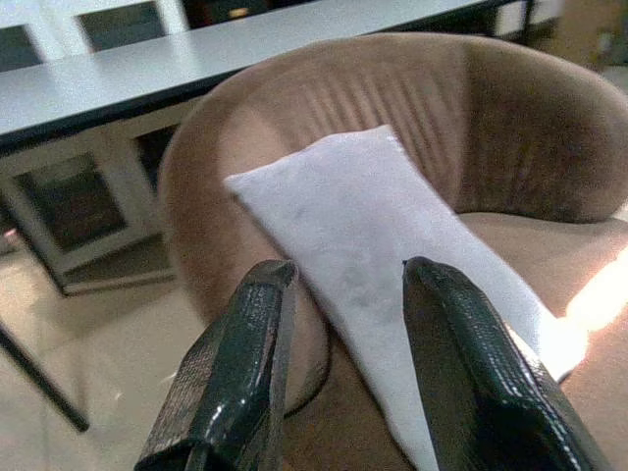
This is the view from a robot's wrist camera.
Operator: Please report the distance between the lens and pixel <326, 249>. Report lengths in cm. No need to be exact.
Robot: 45 centimeters
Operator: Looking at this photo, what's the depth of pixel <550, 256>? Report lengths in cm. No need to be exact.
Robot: 70 centimeters
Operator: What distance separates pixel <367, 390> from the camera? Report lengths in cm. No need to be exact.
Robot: 51 centimeters
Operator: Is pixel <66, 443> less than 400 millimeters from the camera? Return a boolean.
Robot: false
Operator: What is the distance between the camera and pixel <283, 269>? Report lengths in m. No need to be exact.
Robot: 0.09 meters
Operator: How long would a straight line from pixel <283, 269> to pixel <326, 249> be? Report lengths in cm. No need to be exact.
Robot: 36 centimeters
